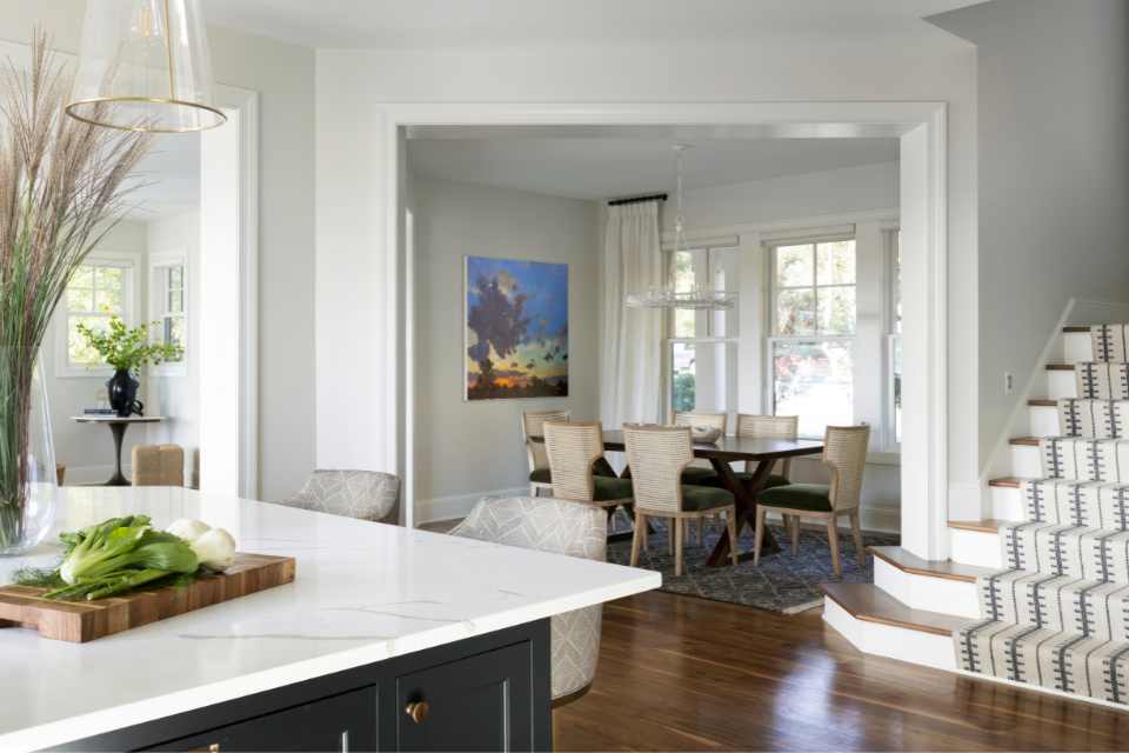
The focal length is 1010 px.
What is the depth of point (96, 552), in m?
1.535
